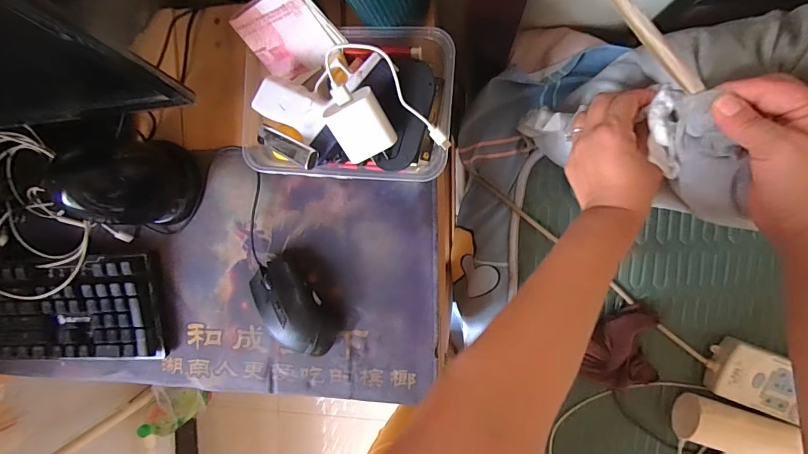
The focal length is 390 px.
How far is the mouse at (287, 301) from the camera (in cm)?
43.6
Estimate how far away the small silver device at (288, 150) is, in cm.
39.2
